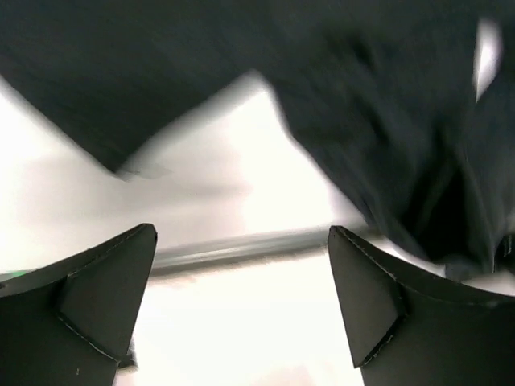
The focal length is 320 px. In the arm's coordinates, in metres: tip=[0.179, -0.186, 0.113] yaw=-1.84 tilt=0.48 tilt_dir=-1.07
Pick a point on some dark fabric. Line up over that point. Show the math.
Dark fabric: pixel (368, 75)
Going straight down, the gripper lands at: (197, 149)
Gap right in the image ≈ 0.127 m
Gap up in the image ≈ 0.047 m
Image right, in the arm's axes = (cos(yaw), sin(yaw)) = (cos(-1.84), sin(-1.84)) = (-0.266, -0.964)
Image up, in the arm's axes = (-sin(yaw), cos(yaw)) = (0.964, -0.266)
Move = gap right × image right + gap up × image up = 0.127 × (-0.266, -0.964) + 0.047 × (0.964, -0.266) = (0.012, -0.135) m
Goal = tip + move = (0.179, -0.186) + (0.012, -0.135) = (0.191, -0.321) m
Length of the move = √(0.012² + (-0.135)²) = 0.136 m
Lined up already (within 0.02 m)? 0.136 ≥ 0.02, so no
